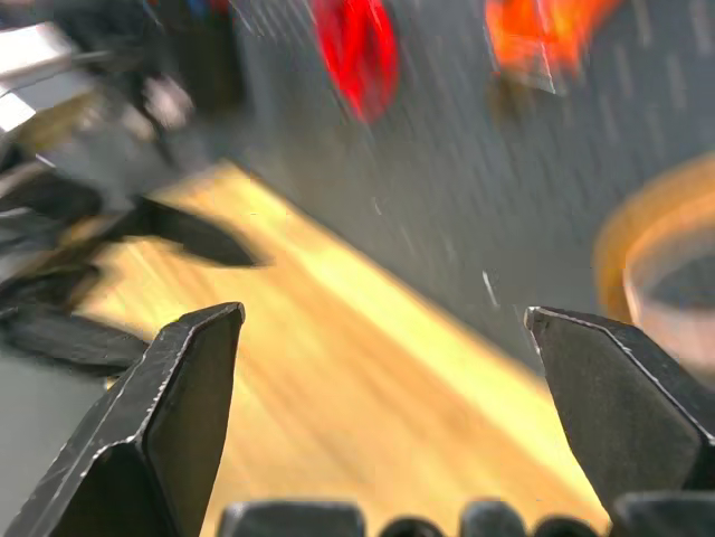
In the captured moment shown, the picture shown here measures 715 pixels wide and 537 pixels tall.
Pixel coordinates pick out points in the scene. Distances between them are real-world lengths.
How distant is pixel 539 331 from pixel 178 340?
0.077 meters

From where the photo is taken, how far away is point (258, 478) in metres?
0.325

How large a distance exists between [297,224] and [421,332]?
0.221m

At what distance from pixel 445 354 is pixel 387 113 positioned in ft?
0.712

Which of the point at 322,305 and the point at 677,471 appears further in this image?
the point at 322,305

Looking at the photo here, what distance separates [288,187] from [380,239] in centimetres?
16.8

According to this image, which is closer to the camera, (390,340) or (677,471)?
(677,471)

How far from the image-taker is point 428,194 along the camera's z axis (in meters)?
0.388

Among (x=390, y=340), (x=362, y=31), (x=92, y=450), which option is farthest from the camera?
(x=390, y=340)

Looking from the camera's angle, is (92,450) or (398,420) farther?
(398,420)

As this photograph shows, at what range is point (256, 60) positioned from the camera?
0.483 meters

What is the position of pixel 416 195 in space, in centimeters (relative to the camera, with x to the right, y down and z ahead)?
(5.9, -6.6, 40.0)

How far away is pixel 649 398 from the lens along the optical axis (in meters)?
0.065

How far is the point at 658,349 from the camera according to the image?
0.073 m

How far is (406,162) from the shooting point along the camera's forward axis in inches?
15.28

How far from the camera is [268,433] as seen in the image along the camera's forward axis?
352mm

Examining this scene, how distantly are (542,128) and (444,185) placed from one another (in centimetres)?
10.2

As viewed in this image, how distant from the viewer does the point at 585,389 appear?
0.082 metres

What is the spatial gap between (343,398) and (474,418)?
0.353ft

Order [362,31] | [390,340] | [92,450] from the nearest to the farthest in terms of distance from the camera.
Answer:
[92,450], [362,31], [390,340]

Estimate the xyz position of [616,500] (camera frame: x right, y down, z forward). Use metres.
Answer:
(0.044, 0.038, 0.072)

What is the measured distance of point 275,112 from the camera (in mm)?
509

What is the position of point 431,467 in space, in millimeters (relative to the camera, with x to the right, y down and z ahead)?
(60, 148, 327)
